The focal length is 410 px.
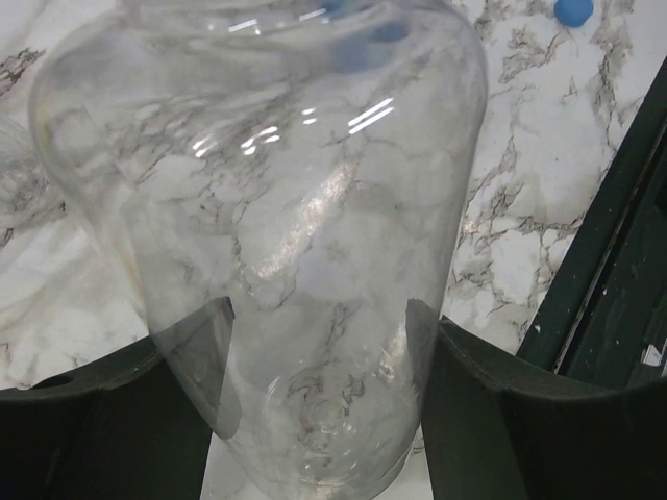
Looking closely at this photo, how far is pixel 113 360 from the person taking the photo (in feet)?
0.290

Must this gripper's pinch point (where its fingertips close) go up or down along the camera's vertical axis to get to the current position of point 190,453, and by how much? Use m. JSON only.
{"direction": "down", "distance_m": 0.033}

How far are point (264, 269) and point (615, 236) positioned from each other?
0.905 ft

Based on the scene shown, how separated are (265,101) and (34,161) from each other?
15.1 centimetres

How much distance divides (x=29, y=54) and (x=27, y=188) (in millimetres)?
97

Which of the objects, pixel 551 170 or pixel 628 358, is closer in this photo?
pixel 628 358

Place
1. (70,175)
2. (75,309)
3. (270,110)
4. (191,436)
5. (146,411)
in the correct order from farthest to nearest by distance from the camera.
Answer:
(270,110) > (70,175) > (75,309) > (191,436) > (146,411)

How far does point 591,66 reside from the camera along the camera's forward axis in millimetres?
365

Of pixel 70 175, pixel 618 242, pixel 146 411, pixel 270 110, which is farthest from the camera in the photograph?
pixel 618 242

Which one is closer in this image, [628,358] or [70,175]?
[70,175]

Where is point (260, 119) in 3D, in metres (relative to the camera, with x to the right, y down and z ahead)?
(-0.054, -0.095, 0.286)

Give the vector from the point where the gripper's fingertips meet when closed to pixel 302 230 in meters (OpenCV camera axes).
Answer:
(-0.016, -0.035, 0.118)

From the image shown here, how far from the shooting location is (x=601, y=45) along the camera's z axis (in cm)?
37.6

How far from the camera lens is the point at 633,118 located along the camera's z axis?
35.7 cm

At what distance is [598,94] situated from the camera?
0.357m

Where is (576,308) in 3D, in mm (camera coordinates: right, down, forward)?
(176, 39, 296)

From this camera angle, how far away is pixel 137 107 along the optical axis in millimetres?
272

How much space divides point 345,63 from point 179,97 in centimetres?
12.5

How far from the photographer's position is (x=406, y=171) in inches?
11.60

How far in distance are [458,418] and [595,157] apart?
334mm

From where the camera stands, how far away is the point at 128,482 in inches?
2.98

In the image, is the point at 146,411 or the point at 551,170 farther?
the point at 551,170

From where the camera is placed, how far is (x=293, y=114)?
0.291m

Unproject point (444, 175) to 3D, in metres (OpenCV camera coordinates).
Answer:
(0.080, -0.059, 0.300)

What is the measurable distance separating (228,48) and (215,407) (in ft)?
0.877

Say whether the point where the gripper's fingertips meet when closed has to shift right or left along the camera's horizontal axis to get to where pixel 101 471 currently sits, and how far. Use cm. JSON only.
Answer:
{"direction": "left", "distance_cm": 3.3}

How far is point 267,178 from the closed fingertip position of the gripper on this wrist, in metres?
0.149
